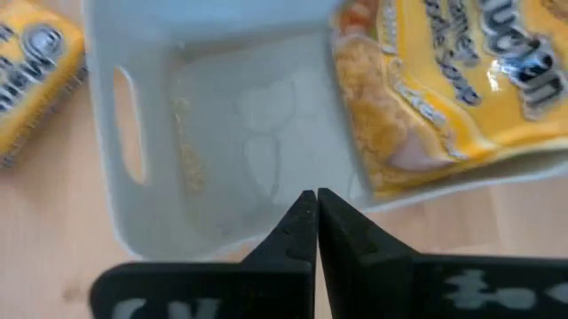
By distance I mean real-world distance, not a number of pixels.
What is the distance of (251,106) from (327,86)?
0.06 m

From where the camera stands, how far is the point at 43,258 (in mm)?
181

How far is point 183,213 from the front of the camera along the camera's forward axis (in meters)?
0.19

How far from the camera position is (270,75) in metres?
0.21

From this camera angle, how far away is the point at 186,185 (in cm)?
19.0

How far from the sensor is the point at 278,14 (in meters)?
0.20

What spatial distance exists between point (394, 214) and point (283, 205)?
0.07 metres

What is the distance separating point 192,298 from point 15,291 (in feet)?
0.71

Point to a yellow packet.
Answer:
[461, 80]

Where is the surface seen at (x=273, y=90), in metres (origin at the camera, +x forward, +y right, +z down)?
(0.204, -0.007, -0.049)

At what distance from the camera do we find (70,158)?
194mm

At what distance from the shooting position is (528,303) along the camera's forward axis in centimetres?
3.7

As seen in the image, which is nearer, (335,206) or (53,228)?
(335,206)

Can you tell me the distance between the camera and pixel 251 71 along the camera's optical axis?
20.6 centimetres

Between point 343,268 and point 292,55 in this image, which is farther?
point 292,55

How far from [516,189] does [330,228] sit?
0.611ft

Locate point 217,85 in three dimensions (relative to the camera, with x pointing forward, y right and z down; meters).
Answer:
(0.204, -0.046, -0.053)

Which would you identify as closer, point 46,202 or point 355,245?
point 355,245
